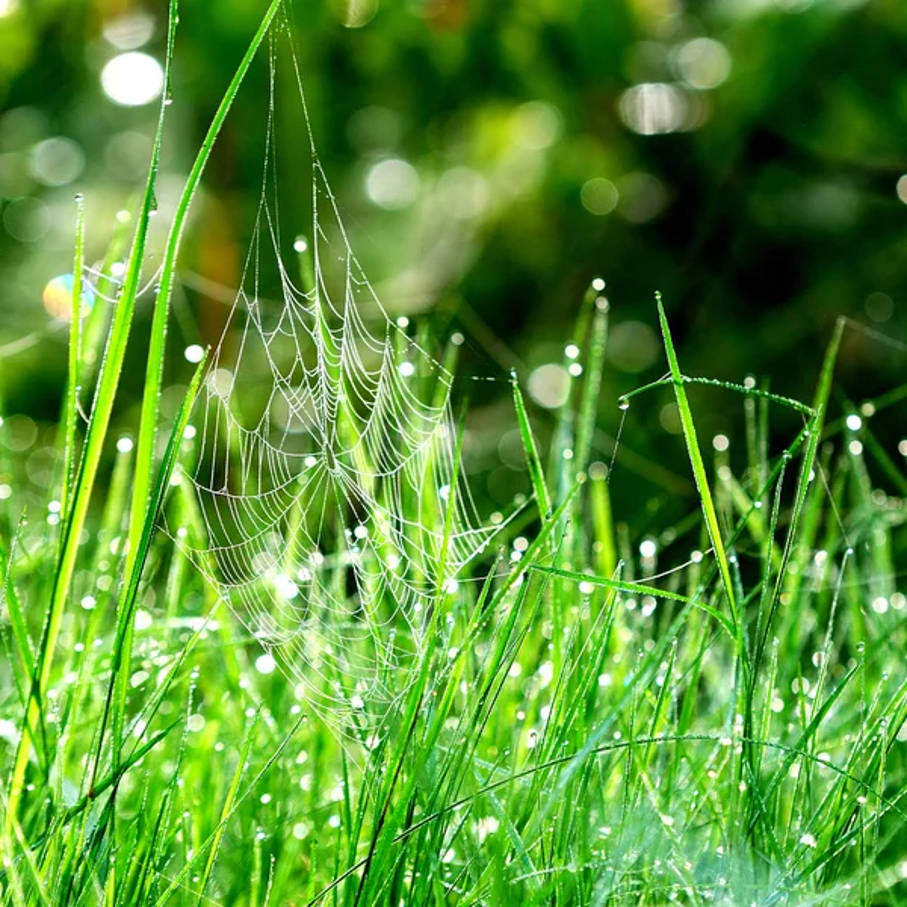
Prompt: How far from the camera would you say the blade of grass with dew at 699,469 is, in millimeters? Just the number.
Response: 411

